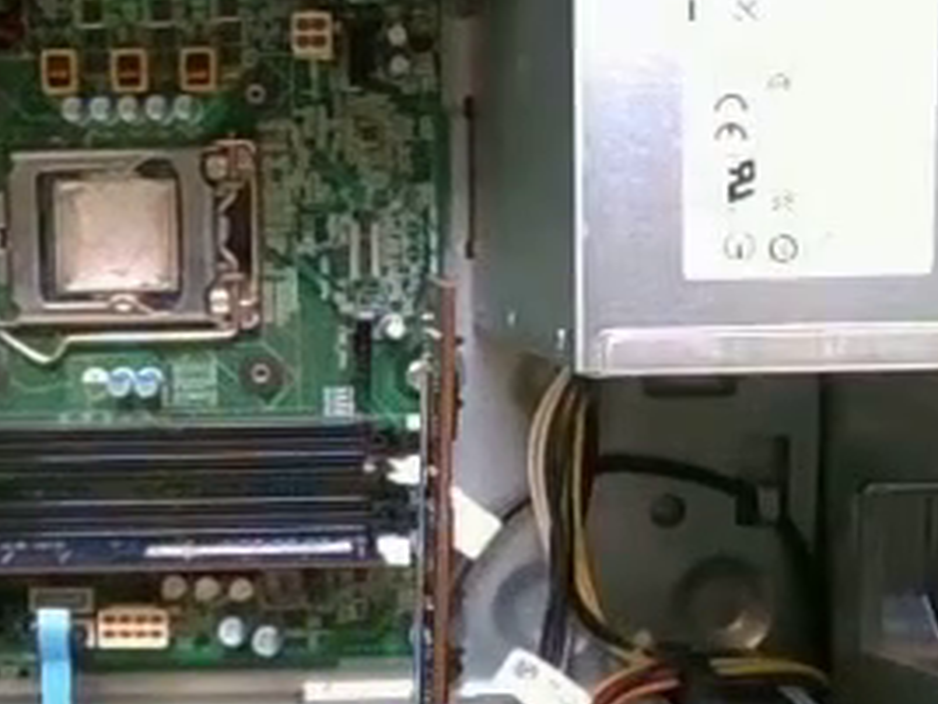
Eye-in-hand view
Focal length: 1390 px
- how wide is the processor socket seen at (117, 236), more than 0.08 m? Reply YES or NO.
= NO
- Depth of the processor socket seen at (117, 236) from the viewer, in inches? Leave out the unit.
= 14.5
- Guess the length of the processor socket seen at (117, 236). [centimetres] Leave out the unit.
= 6.7
